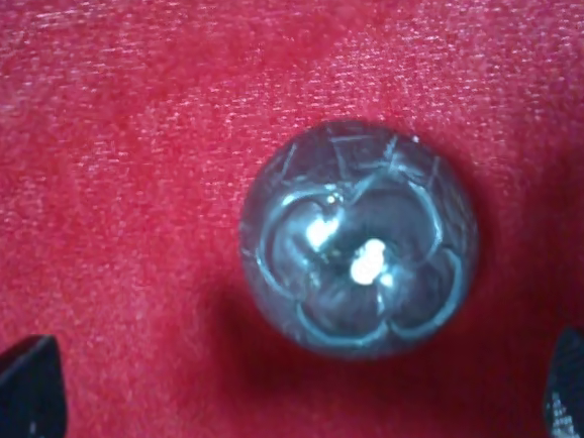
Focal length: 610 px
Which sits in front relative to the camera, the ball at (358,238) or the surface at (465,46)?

ball at (358,238)

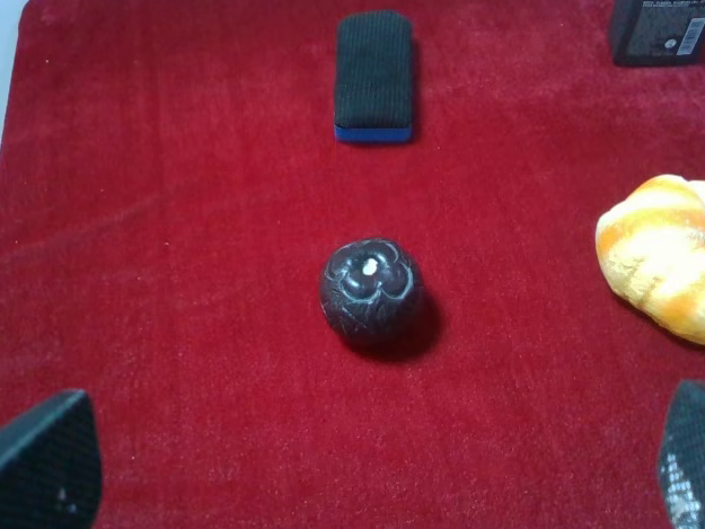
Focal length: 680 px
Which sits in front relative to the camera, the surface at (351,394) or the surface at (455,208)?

surface at (351,394)

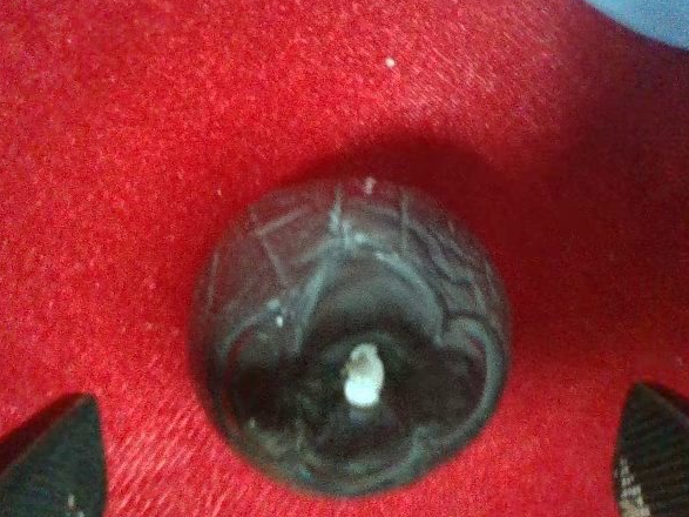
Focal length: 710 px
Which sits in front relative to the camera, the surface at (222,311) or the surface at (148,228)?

surface at (222,311)

